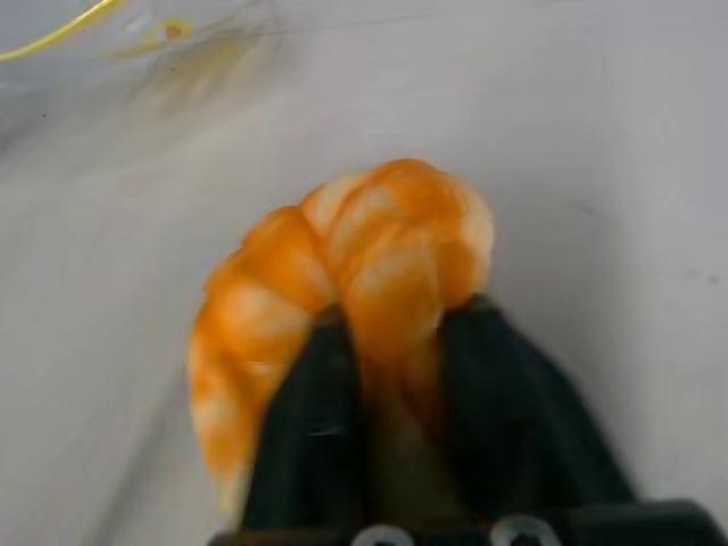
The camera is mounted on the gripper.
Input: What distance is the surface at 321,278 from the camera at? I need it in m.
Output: Its depth is about 0.10 m.
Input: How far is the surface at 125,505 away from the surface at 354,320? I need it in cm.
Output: Straight line: 8 cm.
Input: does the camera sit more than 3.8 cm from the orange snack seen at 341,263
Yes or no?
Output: yes
